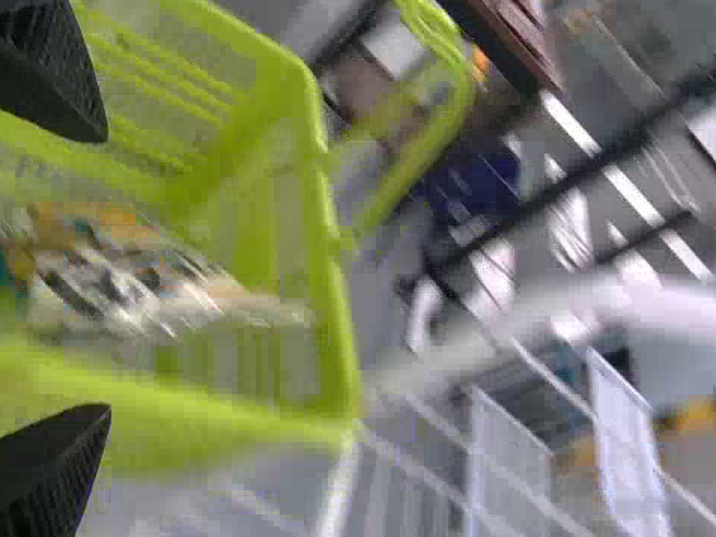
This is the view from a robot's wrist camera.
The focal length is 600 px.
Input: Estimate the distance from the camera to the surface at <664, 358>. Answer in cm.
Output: 204 cm.
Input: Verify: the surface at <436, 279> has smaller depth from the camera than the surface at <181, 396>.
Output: Nope.
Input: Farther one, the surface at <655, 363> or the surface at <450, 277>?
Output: The surface at <450, 277>.
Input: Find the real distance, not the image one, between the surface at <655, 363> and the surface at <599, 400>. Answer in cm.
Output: 54 cm.
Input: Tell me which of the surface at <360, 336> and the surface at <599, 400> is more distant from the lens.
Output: The surface at <360, 336>.
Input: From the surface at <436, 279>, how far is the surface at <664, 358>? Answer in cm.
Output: 82 cm.
